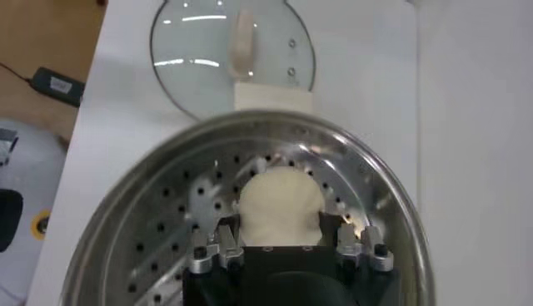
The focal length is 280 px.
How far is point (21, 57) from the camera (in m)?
1.01
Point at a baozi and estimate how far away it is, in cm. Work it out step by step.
Position in the image: (279, 205)
Endpoints: (238, 206), (325, 206)
Apparent span = 325 − 238 = 87 px
Real span ≈ 7.6 cm
Depth = focal length × real span ÷ apparent span = 280 × 7.6 ÷ 87 = 24.5 cm
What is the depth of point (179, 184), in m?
0.27
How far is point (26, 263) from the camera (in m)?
0.76
